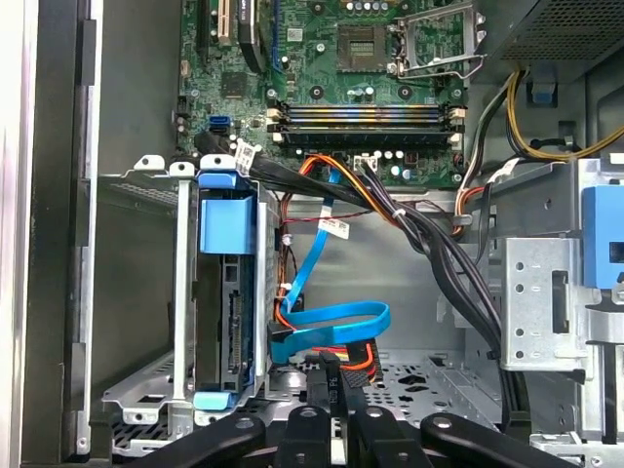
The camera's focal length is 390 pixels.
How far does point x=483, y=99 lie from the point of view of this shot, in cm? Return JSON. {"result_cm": 33.4}
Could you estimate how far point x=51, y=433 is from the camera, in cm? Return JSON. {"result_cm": 17.1}
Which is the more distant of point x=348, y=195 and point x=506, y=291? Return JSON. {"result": "point x=348, y=195"}
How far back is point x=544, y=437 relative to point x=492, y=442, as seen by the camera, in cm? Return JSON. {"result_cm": 7.2}
